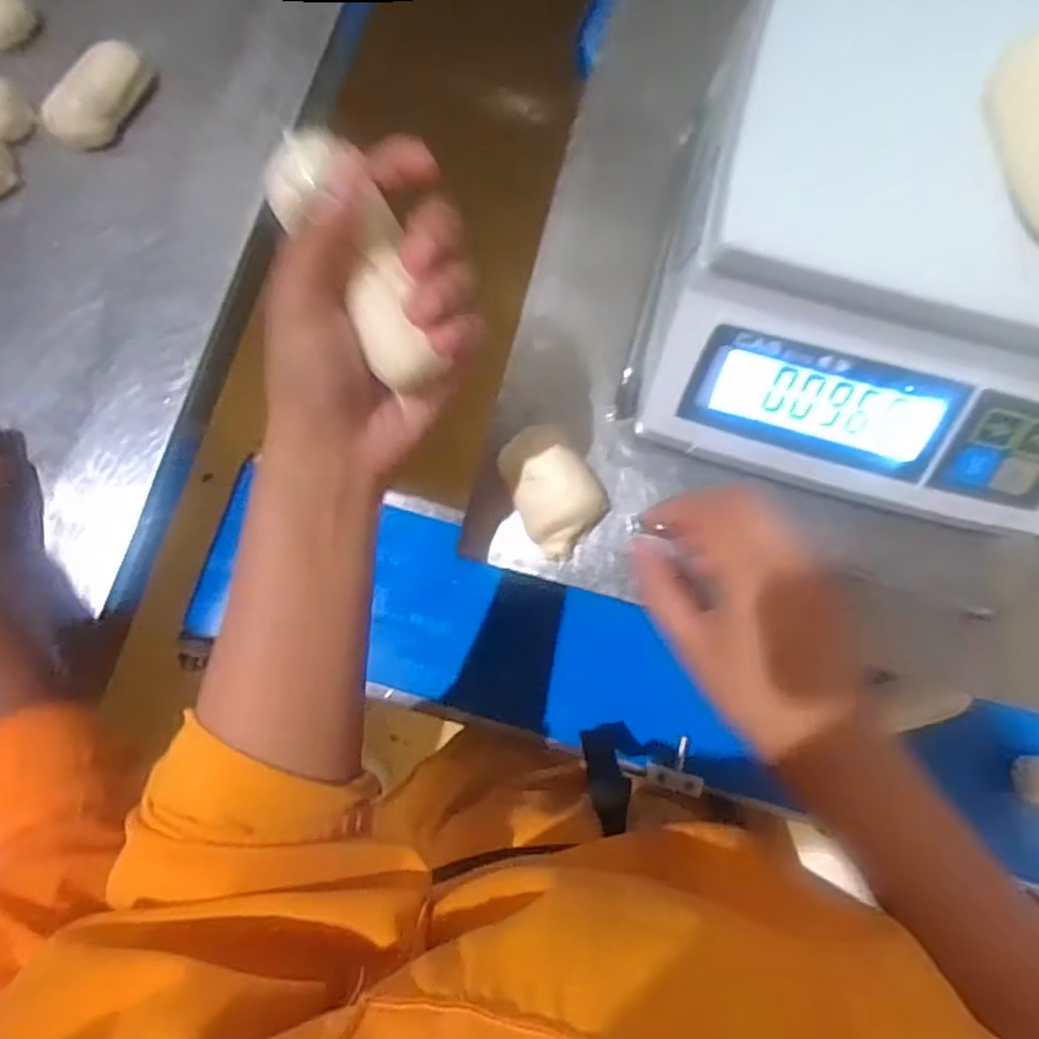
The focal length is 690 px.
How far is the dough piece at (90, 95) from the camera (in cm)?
52.9
